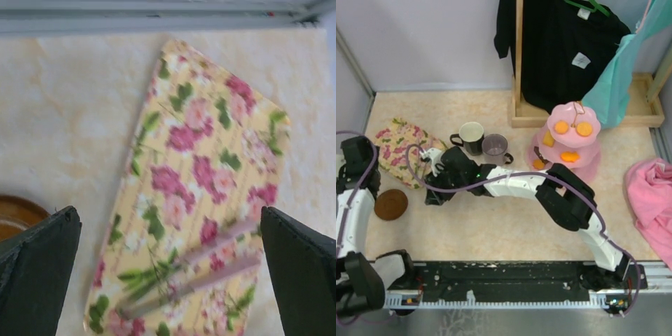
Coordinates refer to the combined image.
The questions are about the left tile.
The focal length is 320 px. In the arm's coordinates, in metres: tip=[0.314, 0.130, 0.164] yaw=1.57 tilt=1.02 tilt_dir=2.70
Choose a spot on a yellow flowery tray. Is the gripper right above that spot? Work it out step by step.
Yellow flowery tray: pixel (204, 145)
Spot straight below the gripper: (70, 198)
Gap right in the image ≈ 0.147 m
Gap up in the image ≈ 0.056 m
Image right, in the arm's axes = (cos(yaw), sin(yaw)) = (cos(1.57), sin(1.57)) = (0.001, 1.000)
Image up, in the arm's axes = (-sin(yaw), cos(yaw)) = (-1.000, 0.001)
Move = gap right × image right + gap up × image up = 0.147 × (0.001, 1.000) + 0.056 × (-1.000, 0.001) = (-0.056, 0.147) m
New position = tip + move = (0.314, 0.130) + (-0.056, 0.147) = (0.258, 0.277) m
Length of the move = √((-0.056)² + 0.147²) = 0.157 m
Lined up (within 0.02 m)? 0.157 ≥ 0.02, so no
